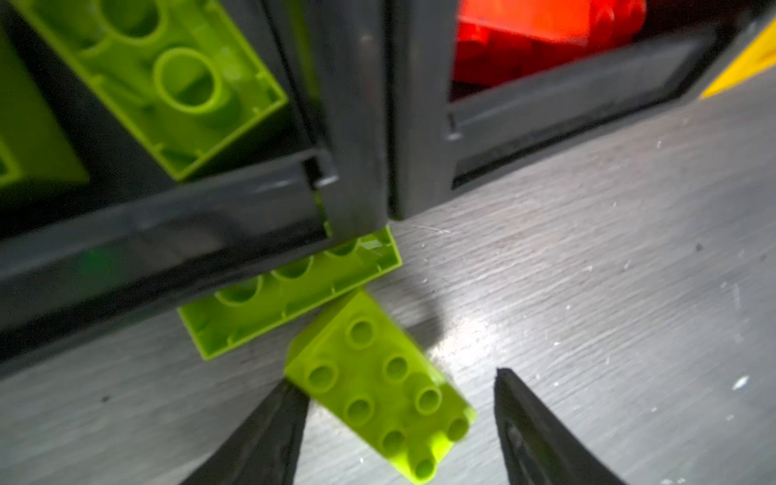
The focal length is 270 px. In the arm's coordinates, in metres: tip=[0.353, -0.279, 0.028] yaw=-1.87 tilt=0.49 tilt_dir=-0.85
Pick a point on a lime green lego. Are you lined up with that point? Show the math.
Lime green lego: at (378, 390)
Where the gripper would land: (394, 388)
Offset right in the picture ≈ -0.007 m
Offset up in the picture ≈ 0.006 m
Picture right, in the arm's axes = (cos(yaw), sin(yaw)) = (cos(-1.87), sin(-1.87)) = (-0.295, -0.956)
Picture up, in the arm's axes = (-sin(yaw), cos(yaw)) = (0.956, -0.295)
Move = offset right × picture right + offset up × picture up = -0.007 × (-0.295, -0.956) + 0.006 × (0.956, -0.295) = (0.008, 0.005) m
New position = tip + move = (0.353, -0.279) + (0.008, 0.005) = (0.361, -0.274) m
Distance to move = √(0.008² + 0.005²) = 0.009 m
Lined up (within 0.02 m)? 0.009 < 0.02, so yes
